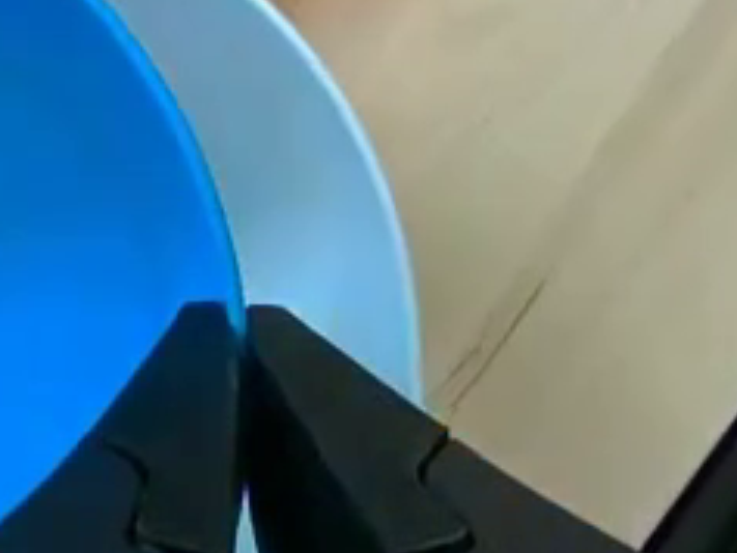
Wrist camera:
The photo places the surface at (41, 119) at a depth of 124 mm.
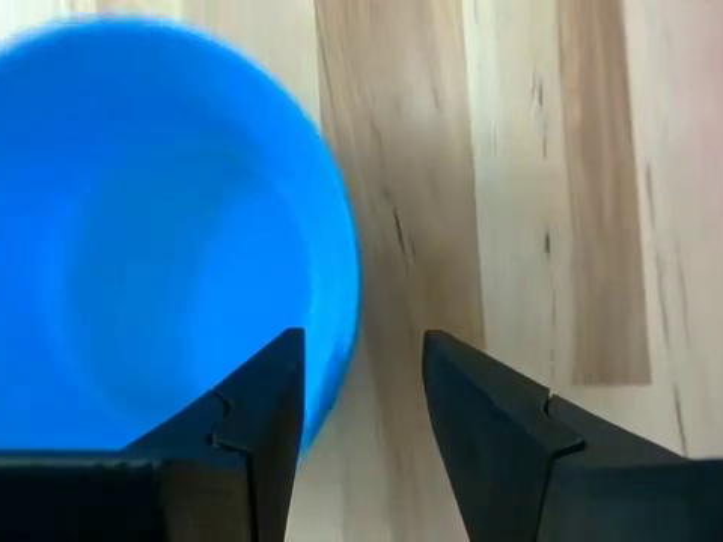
The photo places the surface at (8, 330) at a depth of 145 mm.
